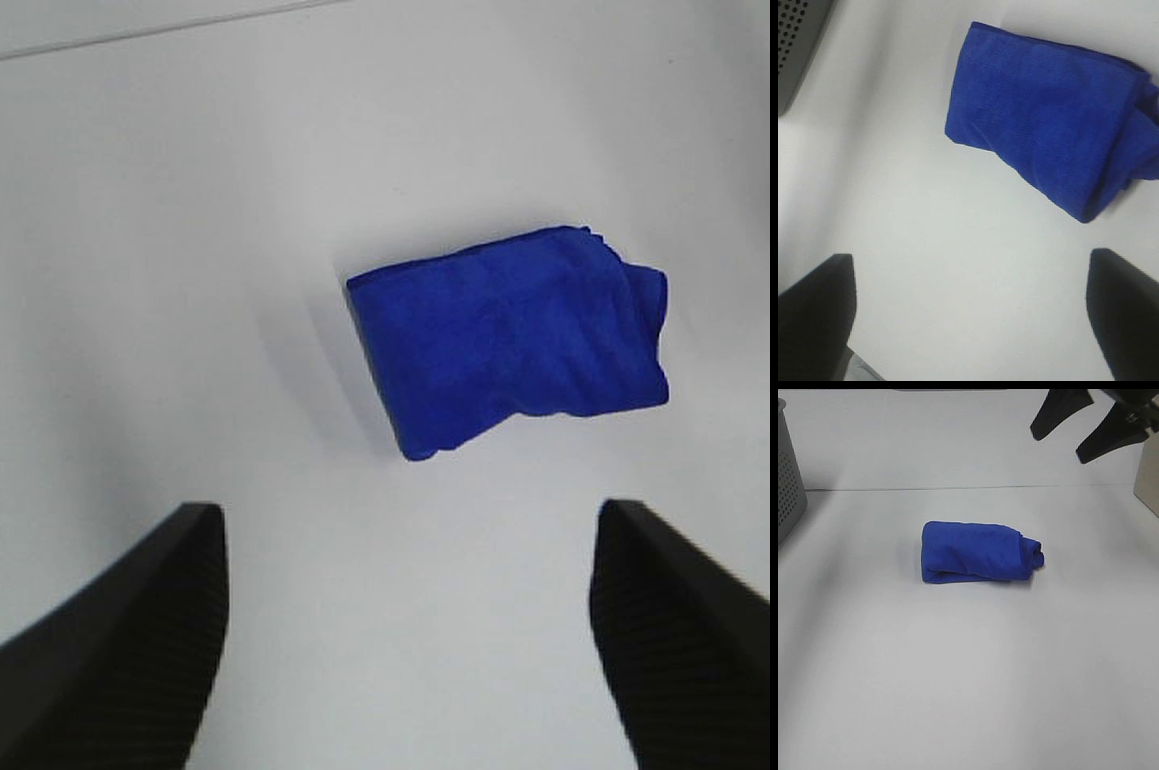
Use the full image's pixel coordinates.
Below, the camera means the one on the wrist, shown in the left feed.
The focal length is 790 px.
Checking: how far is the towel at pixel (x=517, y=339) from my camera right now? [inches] 16.6 in
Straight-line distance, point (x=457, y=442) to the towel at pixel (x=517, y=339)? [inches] 2.5 in
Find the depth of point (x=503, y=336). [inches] 16.5 in
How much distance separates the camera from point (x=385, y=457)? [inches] 17.5 in
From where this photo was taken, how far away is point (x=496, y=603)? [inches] 17.7 in
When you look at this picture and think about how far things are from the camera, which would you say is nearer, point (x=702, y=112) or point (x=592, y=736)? Point (x=592, y=736)
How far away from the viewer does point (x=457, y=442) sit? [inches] 16.8 in
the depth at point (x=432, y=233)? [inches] 18.5 in
